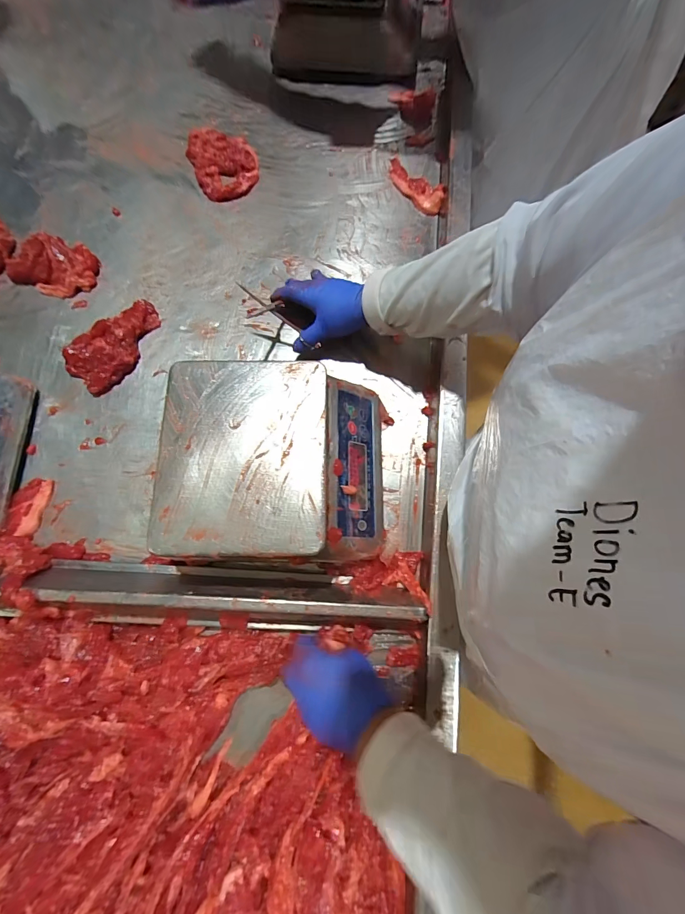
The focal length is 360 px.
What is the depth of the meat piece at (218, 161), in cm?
63.6
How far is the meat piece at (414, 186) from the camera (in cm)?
62.4
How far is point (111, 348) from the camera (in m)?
0.539
